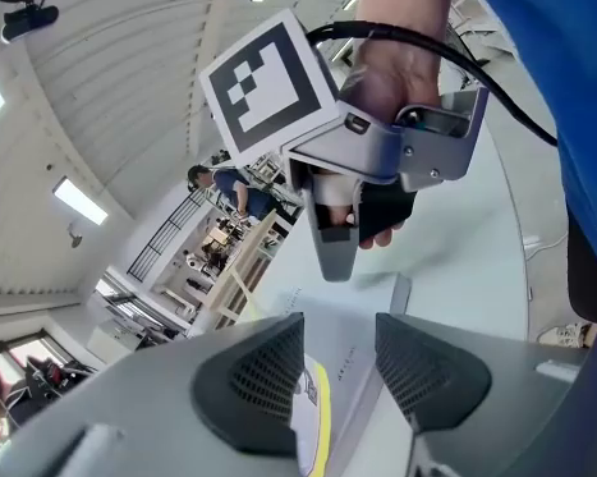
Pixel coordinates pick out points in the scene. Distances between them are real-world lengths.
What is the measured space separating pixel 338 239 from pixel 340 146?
0.216ft

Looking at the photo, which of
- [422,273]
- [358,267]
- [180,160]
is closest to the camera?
[422,273]

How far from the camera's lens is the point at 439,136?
0.09 m

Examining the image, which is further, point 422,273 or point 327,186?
point 422,273

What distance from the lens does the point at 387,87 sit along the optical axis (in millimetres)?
88

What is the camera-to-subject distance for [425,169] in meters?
0.10

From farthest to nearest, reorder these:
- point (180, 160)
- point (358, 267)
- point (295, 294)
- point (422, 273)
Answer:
point (180, 160) > point (295, 294) > point (358, 267) > point (422, 273)

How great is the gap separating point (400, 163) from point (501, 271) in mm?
108

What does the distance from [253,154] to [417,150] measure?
9.9 cm

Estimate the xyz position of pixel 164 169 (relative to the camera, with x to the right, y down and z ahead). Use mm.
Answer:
(-2819, -1346, 3583)

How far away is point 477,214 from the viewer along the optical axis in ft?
0.42

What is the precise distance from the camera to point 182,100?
2.45 meters

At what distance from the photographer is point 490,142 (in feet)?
0.48

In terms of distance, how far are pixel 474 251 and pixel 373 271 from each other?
0.379ft

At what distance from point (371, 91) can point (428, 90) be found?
0.04m

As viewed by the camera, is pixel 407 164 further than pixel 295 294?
No

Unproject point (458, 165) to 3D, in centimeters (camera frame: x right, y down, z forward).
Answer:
(10.1, -4.6, 9.2)

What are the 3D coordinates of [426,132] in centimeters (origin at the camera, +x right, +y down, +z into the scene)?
(7.5, -6.4, 9.0)

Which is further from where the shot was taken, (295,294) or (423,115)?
(295,294)

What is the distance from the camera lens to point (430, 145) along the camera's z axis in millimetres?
92

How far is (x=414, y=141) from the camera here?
0.308ft

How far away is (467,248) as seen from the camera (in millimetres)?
124

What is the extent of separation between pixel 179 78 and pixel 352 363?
3.38 meters
